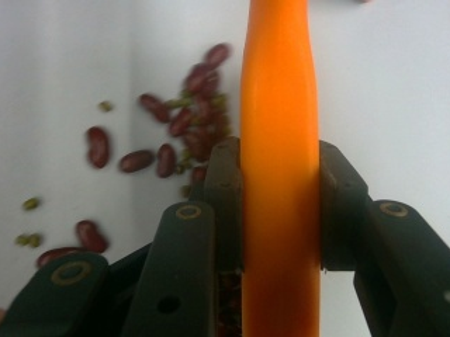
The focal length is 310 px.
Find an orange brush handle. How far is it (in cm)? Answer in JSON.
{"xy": [280, 122], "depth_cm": 6.9}
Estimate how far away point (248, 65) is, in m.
0.071
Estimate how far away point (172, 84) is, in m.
0.141
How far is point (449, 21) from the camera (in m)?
0.248
